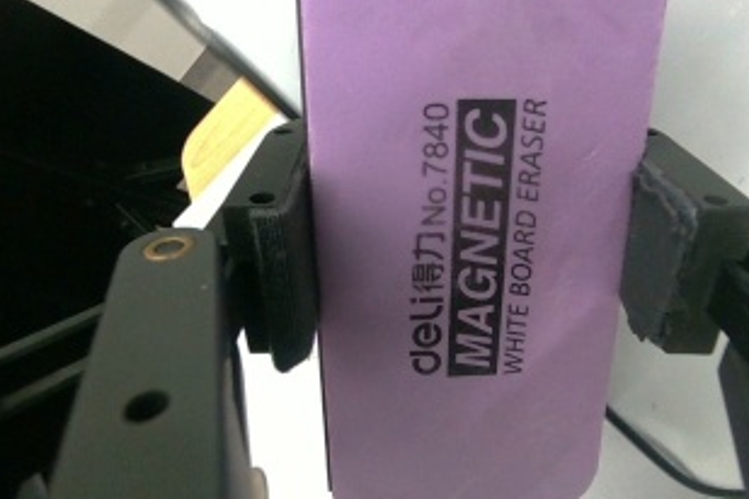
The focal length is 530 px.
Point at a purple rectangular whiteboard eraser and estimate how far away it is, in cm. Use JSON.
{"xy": [481, 20], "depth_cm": 8.2}
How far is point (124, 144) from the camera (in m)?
1.23
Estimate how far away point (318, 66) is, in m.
0.08
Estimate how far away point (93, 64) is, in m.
1.11
